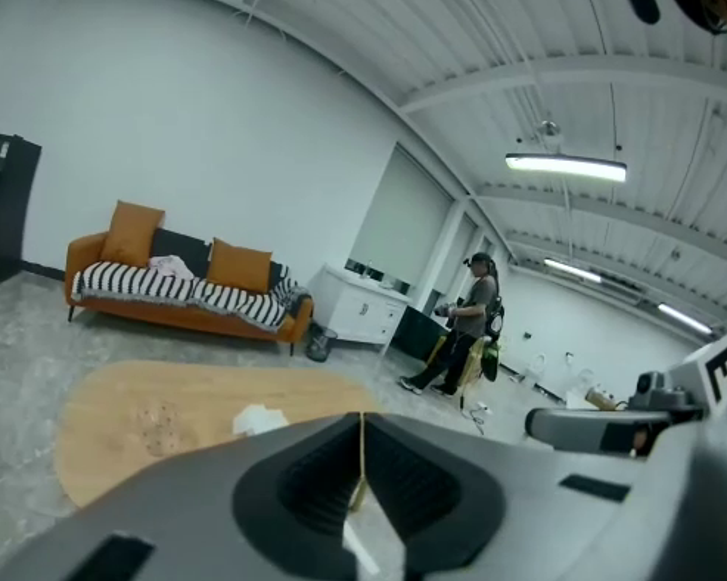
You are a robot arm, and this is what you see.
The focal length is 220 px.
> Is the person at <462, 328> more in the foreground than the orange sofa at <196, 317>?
no
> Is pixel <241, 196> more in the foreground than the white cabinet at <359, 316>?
yes
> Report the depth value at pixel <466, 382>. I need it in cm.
About 280.6 cm.
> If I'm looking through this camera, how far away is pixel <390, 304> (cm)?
It's about 250.5 cm away.
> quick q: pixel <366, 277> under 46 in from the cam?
no
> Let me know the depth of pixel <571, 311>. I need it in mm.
It's about 4051 mm away.
